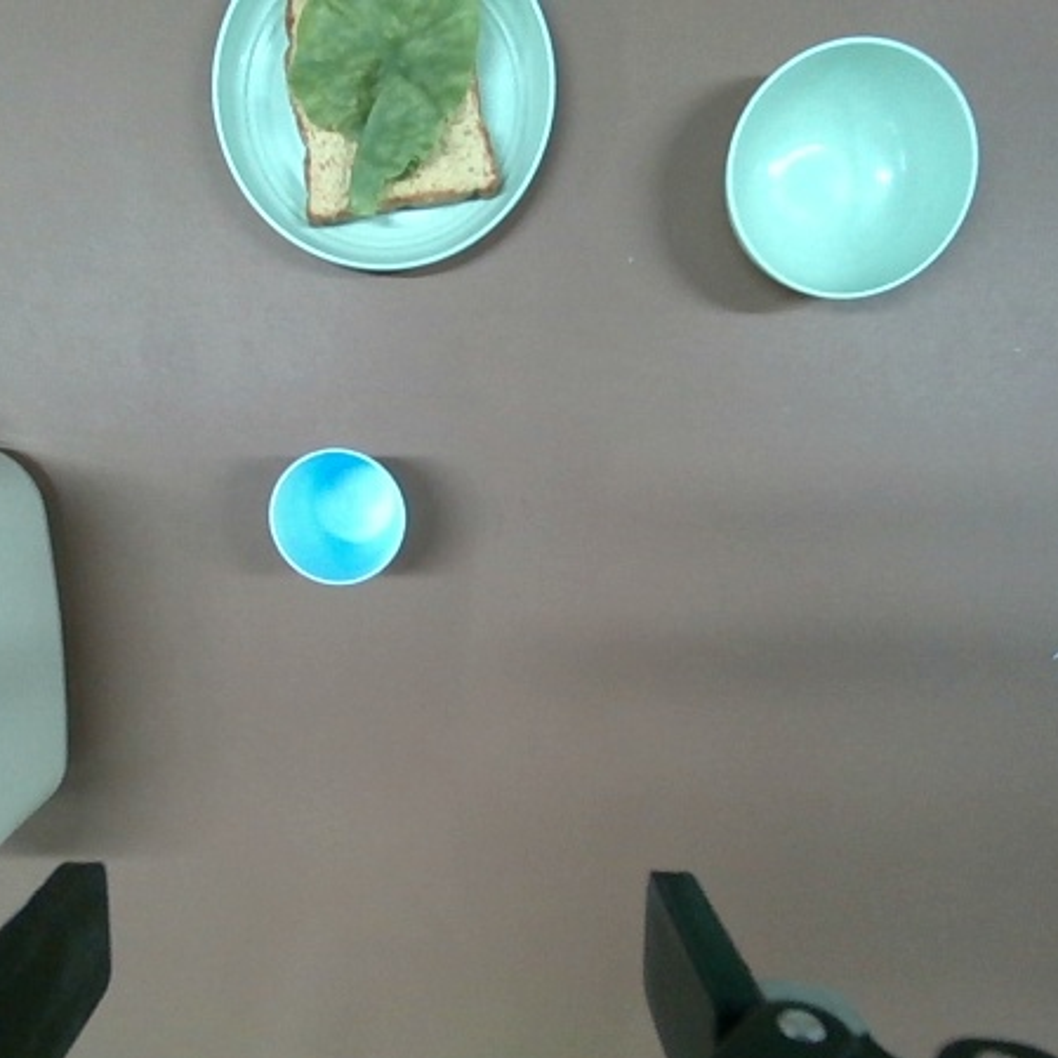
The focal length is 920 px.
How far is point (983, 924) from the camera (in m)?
0.63
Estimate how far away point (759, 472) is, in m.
0.58
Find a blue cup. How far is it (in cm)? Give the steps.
Pixel: (338, 512)
Opposite edges: (338, 448), (338, 583)
Span in pixels = 583 - 448 = 135 px
Real span ~ 8.4 cm
Distance from the camera = focal length * real span / span in pixels = 920 * 8.4 / 135 = 57.2 cm
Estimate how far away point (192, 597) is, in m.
0.61
